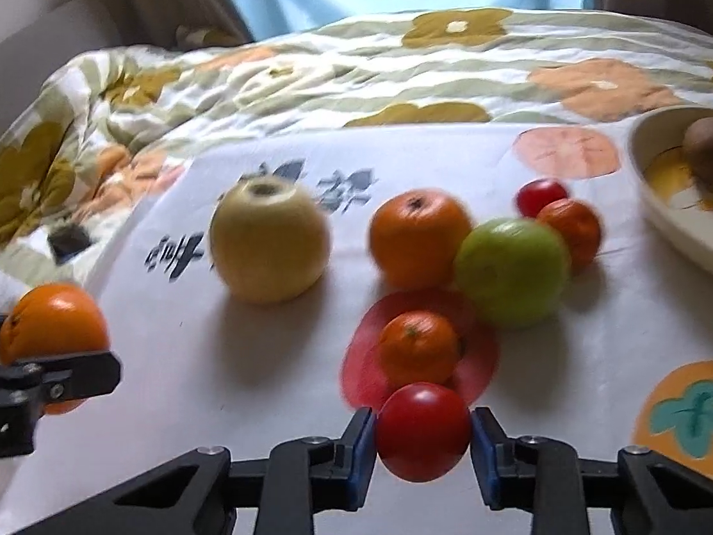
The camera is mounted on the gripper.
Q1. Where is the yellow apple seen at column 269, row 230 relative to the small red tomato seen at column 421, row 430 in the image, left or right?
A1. left

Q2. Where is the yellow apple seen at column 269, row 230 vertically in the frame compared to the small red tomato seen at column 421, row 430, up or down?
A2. up

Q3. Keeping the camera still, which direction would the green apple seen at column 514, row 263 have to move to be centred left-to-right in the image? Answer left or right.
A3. left

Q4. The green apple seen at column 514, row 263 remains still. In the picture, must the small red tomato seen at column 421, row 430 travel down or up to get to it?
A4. up

